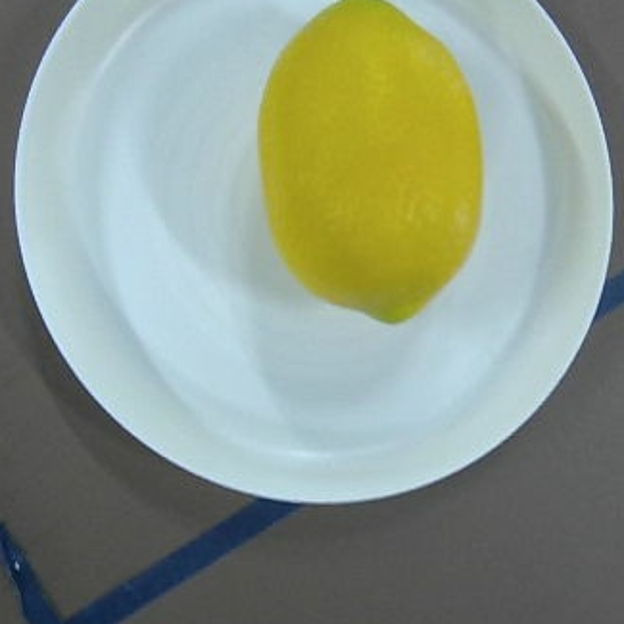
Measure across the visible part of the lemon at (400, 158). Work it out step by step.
Actual size ≈ 6.5 cm
Endpoints: (260, 158), (480, 158)
Apparent size = 480 − 260 = 220 px
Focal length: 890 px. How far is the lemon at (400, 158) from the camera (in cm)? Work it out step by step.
Distance from the camera = focal length × actual size / apparent size = 890 × 6.5 / 220 = 26.3 cm
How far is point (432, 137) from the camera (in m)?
0.25
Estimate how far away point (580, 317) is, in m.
0.29
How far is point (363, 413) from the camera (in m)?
0.28
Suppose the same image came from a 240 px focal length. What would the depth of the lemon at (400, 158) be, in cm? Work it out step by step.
Distance from the camera = focal length × actual size / apparent size = 240 × 6.5 / 220 = 7.1 cm
